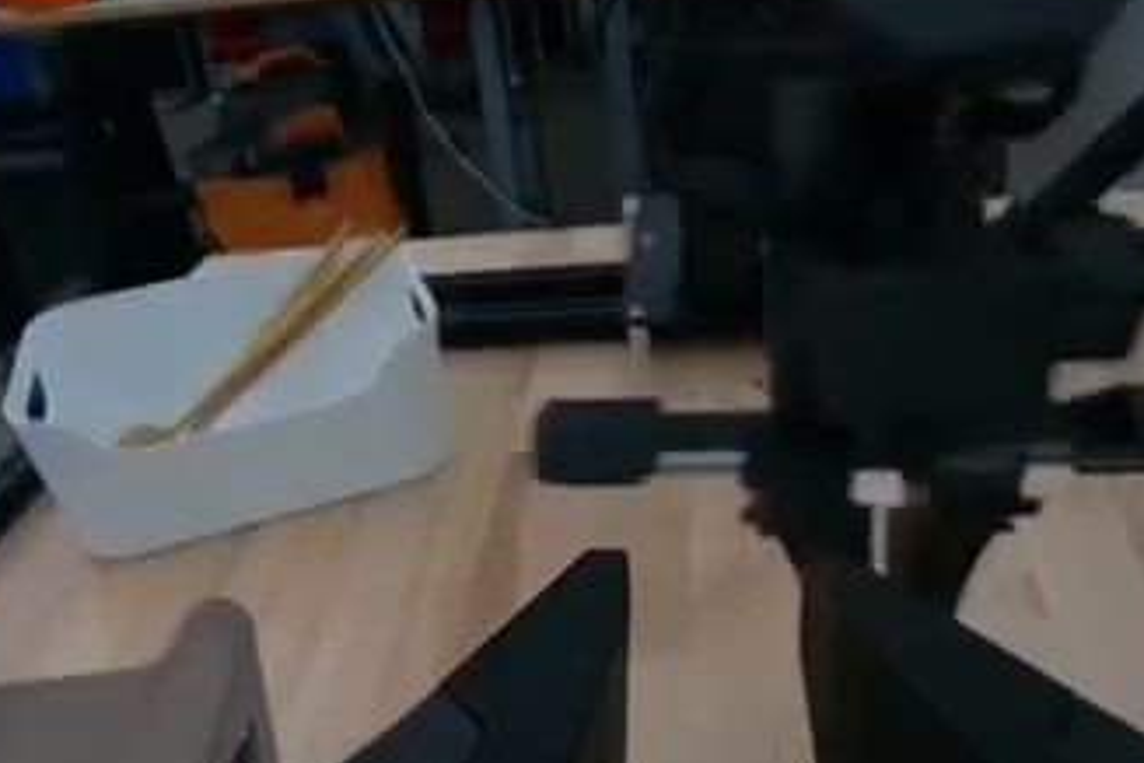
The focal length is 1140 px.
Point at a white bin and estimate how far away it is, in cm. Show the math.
Location: (330, 432)
Edges: (24, 448), (436, 335)
Size in the image = √((436 - 24)² + (448 - 335)²) = 427 px
Physical size ≈ 18.5 cm
Distance = focal length · physical size / size in the image = 1140 · 18.5 / 427 = 49.4 cm
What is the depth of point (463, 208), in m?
3.019
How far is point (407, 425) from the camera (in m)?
0.541
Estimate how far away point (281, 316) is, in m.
0.592
